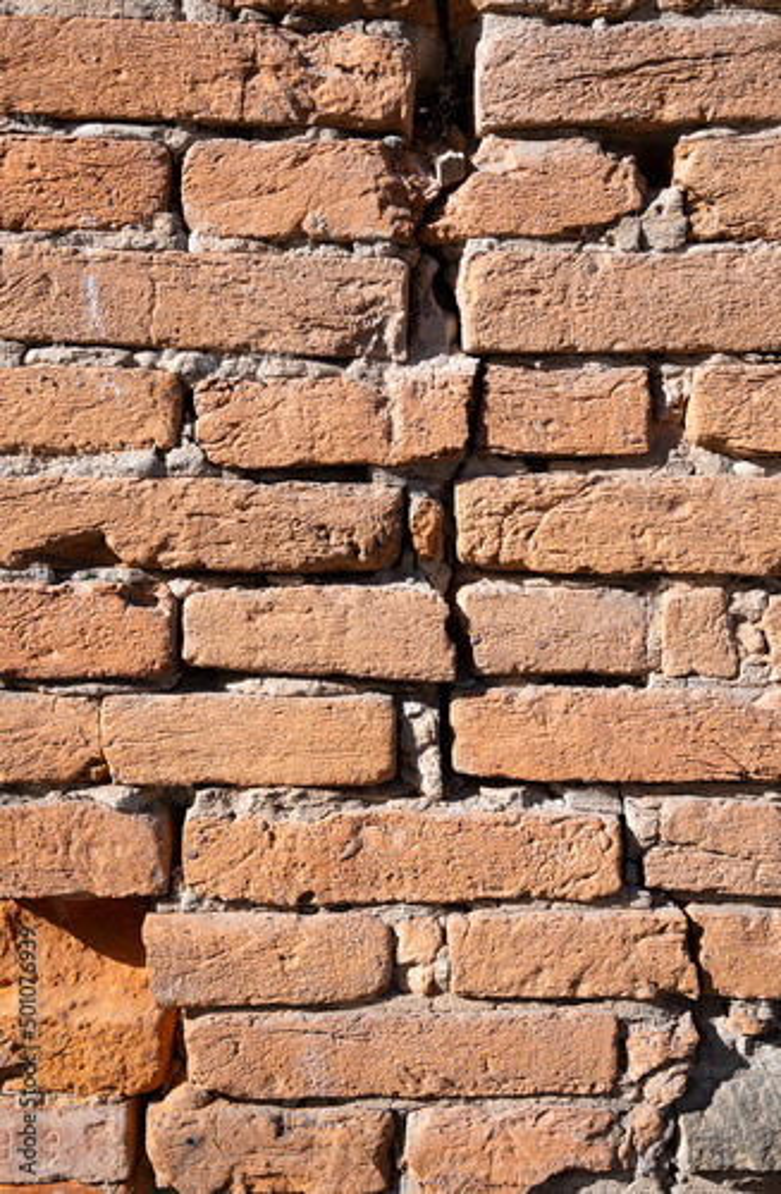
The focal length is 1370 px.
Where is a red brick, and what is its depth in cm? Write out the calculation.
Pixel: (400, 1054)
Opposite edges: (189, 1054), (615, 1054)
Apparent size = 615 - 189 = 426 px
Actual size ~ 25.5 cm
Distance from the camera = focal length * actual size / apparent size = 1370 * 25.5 / 426 = 82.0 cm
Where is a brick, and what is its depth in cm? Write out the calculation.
Pixel: (404, 858)
Opposite edges: (185, 858), (619, 853)
Apparent size = sqrt((619 - 185)**2 + (858 - 853)**2) = 434 px
Actual size ~ 26.0 cm
Distance from the camera = focal length * actual size / apparent size = 1370 * 26.0 / 434 = 82.1 cm
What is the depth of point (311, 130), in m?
0.821
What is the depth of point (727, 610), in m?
0.825
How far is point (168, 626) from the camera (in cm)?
81.2
